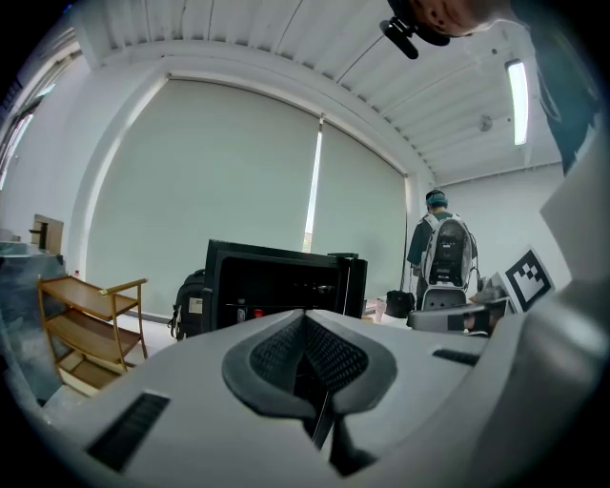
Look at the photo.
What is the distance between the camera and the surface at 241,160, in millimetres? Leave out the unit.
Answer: 983
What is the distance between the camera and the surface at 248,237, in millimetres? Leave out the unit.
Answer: 1018
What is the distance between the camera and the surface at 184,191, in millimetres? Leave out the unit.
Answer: 793
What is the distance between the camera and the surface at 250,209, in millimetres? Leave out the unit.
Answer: 1023
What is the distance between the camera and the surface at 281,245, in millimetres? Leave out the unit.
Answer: 1139
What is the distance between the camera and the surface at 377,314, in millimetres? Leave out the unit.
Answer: 1452
